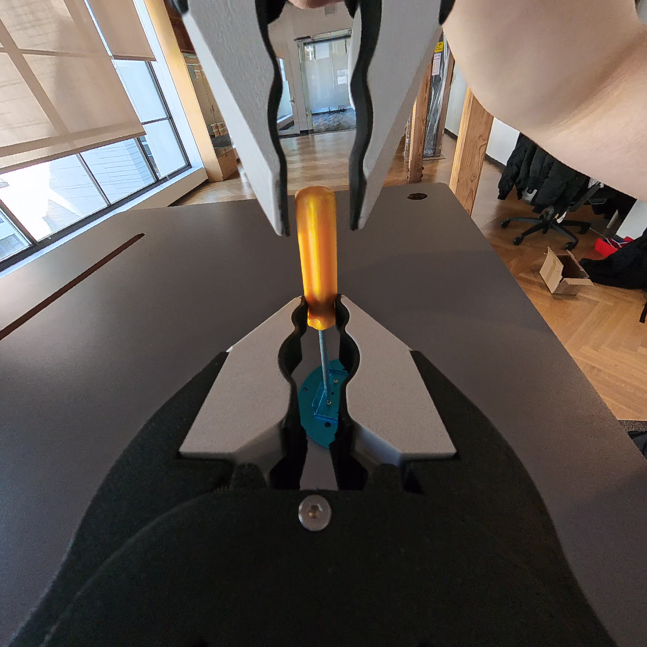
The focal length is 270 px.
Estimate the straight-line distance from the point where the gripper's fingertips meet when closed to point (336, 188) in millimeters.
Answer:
4631

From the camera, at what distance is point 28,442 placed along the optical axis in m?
0.212

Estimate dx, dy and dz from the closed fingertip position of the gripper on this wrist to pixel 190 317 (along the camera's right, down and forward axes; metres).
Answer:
(-0.150, 0.008, 0.155)

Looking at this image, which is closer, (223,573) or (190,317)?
(223,573)

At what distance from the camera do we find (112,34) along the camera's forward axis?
12.279 feet

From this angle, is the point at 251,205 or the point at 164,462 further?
the point at 251,205

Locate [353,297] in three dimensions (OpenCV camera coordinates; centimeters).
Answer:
(3.3, -2.9, 29.8)

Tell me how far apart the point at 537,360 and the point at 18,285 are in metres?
0.688

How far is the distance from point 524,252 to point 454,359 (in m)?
2.890

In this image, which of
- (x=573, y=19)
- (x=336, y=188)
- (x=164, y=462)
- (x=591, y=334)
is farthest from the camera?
(x=336, y=188)

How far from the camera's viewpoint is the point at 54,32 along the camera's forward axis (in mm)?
3047

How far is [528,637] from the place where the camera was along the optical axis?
37 millimetres

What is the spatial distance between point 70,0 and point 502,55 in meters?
5.617

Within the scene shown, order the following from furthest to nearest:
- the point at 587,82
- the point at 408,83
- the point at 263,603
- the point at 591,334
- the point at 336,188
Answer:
the point at 336,188 > the point at 591,334 > the point at 587,82 > the point at 408,83 > the point at 263,603

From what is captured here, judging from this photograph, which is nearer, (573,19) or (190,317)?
(573,19)

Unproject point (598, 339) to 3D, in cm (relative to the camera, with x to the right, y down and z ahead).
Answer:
(166.8, 9.5, 164.6)

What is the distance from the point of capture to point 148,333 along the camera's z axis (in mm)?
296

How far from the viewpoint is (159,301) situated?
343mm

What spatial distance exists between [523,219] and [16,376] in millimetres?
3500

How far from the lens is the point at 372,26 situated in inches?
3.23

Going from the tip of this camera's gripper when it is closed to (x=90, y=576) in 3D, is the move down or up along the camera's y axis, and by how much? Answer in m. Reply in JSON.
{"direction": "down", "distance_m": 0.057}

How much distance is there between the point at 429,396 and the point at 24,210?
4535 mm

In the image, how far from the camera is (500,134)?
4122mm

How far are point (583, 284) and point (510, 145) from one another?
3.273m

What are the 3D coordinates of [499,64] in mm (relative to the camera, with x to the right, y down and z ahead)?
(131, -193, 202)

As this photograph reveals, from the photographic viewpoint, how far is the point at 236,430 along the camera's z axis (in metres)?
0.069

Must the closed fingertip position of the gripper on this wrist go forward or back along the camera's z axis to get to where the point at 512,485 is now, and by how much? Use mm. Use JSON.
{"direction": "back", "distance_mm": 95}
